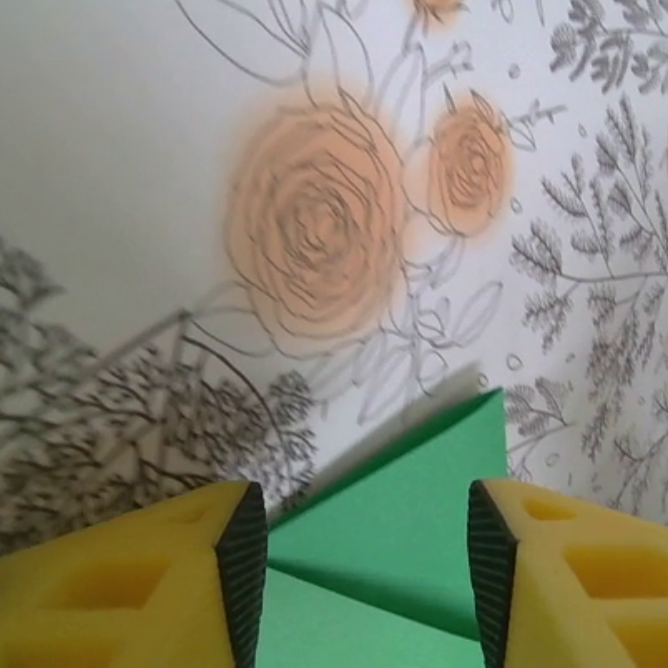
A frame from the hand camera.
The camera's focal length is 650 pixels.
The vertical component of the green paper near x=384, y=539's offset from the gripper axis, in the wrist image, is 1.0 inches down.
